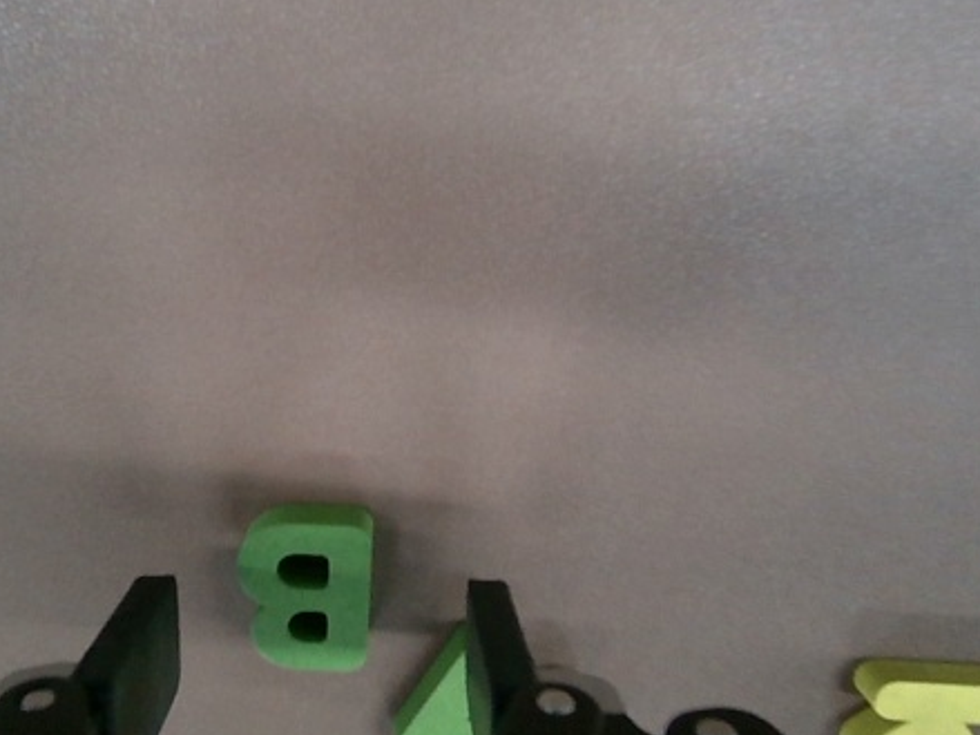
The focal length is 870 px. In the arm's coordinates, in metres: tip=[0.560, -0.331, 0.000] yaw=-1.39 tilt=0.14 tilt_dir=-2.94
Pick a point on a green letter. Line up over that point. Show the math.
Green letter: at (304, 561)
Going straight down, the gripper lands at: (319, 652)
Offset right in the picture ≈ -0.003 m
Offset up in the picture ≈ 0.016 m
Picture right, in the arm's axes = (cos(yaw), sin(yaw)) = (cos(-1.39), sin(-1.39)) = (0.180, -0.984)
Picture up, in the arm's axes = (-sin(yaw), cos(yaw)) = (0.984, 0.180)
Move = offset right × picture right + offset up × picture up = -0.003 × (0.180, -0.984) + 0.016 × (0.984, 0.180) = (0.015, 0.006) m
Goal = tip + move = (0.560, -0.331) + (0.015, 0.006) = (0.575, -0.325) m
Length of the move = √(0.015² + 0.006²) = 0.016 m
Lined up already (within 0.02 m)? 0.016 < 0.02, so yes
